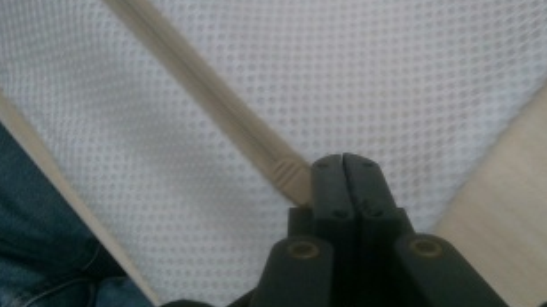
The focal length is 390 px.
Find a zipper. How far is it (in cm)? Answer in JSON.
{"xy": [279, 164], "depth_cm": 12.9}
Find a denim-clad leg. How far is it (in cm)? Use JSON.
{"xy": [39, 306], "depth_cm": 21.8}
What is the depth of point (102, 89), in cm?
15.4
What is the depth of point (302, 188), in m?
0.120
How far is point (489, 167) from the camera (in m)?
0.131
